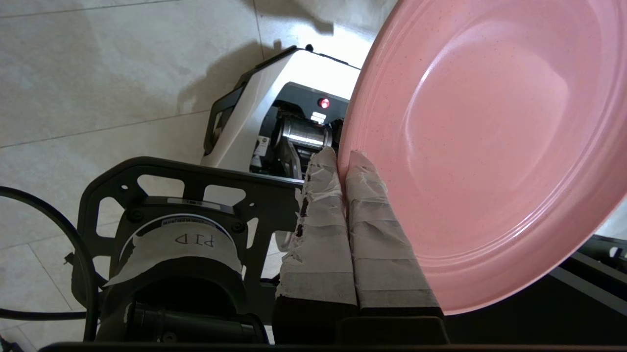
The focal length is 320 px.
Estimate depth: the spot at [44, 137]. Roughly is fine.
947 mm

Tell me the distance between the camera and the spot at [305, 133]. Roughly is fine.
957 mm

Checking: how far is the spot at [258, 125] from my camera right now? Roughly is fine.
885 mm

Checking: how far is the spot at [305, 141] from the spot at [21, 89]? Roughly is fine.
814 mm

Estimate the distance that separates the spot at [44, 137] and the spot at [63, 302]. Roughly is fine.
686 mm

